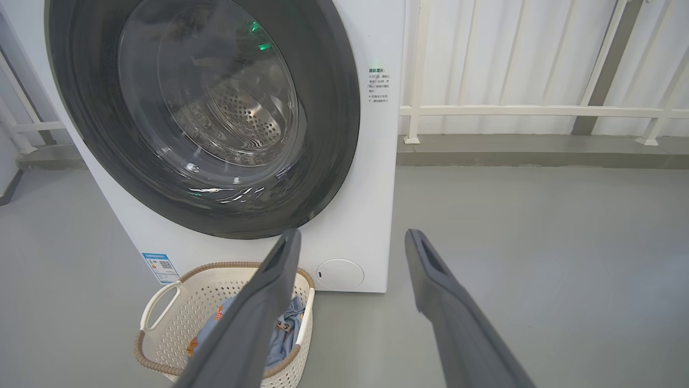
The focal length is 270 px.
What distance separates the point at (x=190, y=125) from the camera? Report lengths in millimetres.
~476 mm
Of the point at (x=311, y=272) and the point at (x=273, y=85), which sits deeper in the scene?
the point at (x=311, y=272)
The point at (x=263, y=156): more than 830 mm from the lens or not?
no
What distance is the point at (x=267, y=205) from the camera at? Report lengths in millimetres.
~451 mm
In this picture, how far from the camera is the point at (x=406, y=105)? Report lengths in millimetres.
~1162 mm
What is the depth value of the point at (x=121, y=52)? Report lengths in millimetres.
~384 mm
In the actual world, the point at (x=273, y=85) is how far from the point at (x=267, y=205)? Report lengths in millimetres.
~190 mm
